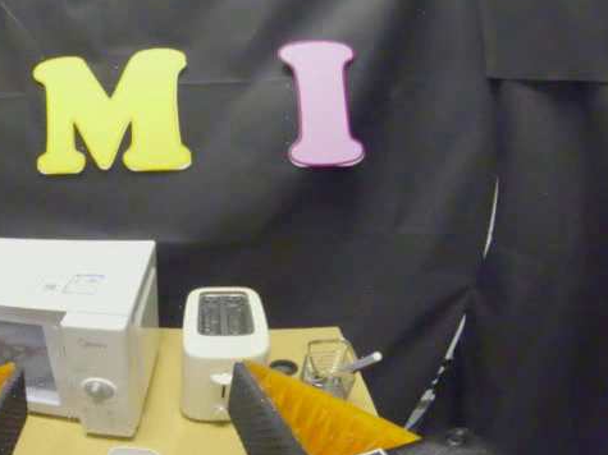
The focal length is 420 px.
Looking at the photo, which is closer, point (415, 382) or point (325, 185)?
point (325, 185)

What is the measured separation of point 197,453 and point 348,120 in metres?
0.78

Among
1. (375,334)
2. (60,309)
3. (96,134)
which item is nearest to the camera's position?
(60,309)

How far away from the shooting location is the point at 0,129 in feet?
2.33

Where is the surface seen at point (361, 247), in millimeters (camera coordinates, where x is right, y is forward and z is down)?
(142, 987, 52)

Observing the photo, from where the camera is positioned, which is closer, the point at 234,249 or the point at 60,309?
the point at 60,309

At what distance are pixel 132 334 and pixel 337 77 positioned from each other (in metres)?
0.72

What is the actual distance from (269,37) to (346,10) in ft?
0.68

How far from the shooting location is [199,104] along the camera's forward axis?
32.57 inches

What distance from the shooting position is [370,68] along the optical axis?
2.867 feet

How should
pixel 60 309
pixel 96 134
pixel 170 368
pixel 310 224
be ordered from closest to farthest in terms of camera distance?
pixel 60 309, pixel 170 368, pixel 96 134, pixel 310 224

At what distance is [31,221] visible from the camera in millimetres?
787

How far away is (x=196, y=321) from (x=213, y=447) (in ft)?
0.74

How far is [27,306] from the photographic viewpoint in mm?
401

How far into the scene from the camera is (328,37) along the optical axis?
0.84m

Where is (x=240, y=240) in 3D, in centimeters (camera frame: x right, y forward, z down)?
(-14.4, 91.3, 3.4)

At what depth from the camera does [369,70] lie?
2.869ft

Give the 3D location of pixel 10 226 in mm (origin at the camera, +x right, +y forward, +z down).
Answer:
(-672, 772, 2)

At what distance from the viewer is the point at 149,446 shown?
1.603ft

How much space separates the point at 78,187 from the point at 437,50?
95.1 centimetres

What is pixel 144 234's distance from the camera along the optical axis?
33.94 inches

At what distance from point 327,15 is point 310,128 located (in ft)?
0.99

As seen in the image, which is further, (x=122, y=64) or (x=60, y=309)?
(x=122, y=64)
